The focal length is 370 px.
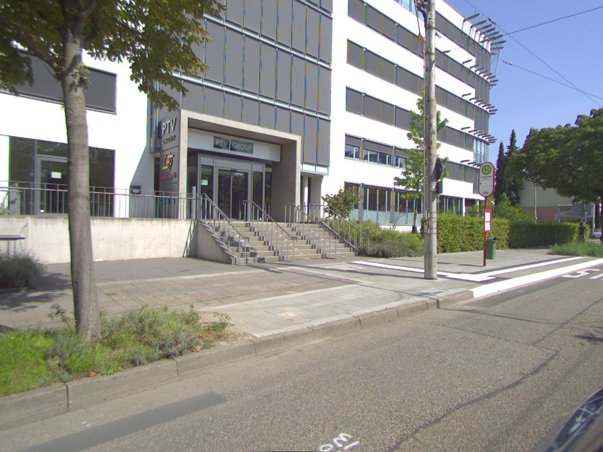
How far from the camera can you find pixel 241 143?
58.4 ft

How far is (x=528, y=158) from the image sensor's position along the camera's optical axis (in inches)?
1059

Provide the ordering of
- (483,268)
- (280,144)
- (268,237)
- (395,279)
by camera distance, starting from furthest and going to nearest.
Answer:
(280,144), (268,237), (483,268), (395,279)

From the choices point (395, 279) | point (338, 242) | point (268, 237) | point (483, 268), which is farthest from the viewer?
point (338, 242)

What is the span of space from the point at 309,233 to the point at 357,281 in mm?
6945

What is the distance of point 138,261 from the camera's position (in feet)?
36.0

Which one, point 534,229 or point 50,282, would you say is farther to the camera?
point 534,229

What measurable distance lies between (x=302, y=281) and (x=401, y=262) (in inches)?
220

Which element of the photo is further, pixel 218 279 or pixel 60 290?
pixel 218 279

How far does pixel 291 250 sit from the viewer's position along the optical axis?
537 inches

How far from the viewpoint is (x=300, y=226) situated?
16026 millimetres

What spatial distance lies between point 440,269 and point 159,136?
40.8 ft

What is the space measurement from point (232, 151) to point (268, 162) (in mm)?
2987

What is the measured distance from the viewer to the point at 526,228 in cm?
2527

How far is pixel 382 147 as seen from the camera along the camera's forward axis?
1094 inches

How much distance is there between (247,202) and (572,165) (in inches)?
1011

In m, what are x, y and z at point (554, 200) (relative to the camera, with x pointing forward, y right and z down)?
(68.76, 45.43, -4.40)

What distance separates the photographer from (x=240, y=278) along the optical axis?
8894mm

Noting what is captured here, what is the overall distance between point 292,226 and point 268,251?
116 inches

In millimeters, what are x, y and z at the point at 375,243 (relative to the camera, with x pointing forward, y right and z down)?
(15687, 3048, 719)

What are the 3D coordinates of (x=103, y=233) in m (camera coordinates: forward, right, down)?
(11.30, -6.09, 0.22)

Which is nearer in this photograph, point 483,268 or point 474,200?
point 483,268

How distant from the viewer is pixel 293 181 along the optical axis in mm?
18828
